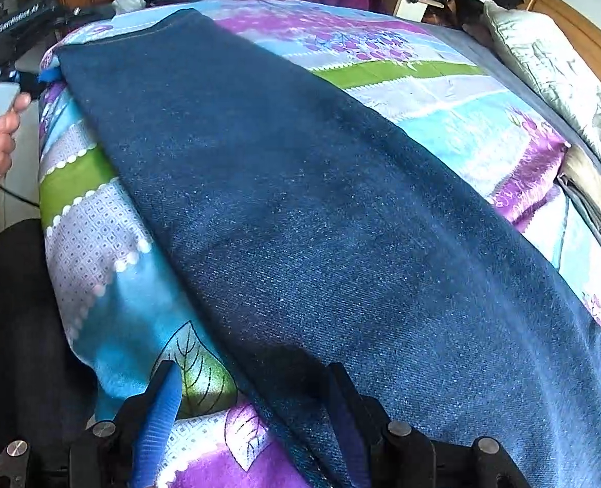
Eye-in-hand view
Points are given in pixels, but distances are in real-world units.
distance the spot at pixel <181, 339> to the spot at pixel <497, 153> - 37.2 centimeters
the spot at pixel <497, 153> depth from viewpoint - 30.6 centimeters
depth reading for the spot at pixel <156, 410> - 7.9 centimeters
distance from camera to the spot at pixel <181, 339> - 13.0 centimeters
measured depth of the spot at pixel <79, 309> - 13.4 centimeters
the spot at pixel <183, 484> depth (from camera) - 9.8 centimeters
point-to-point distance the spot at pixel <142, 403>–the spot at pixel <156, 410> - 0.5 centimeters
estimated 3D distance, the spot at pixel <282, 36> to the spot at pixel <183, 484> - 45.5 centimeters
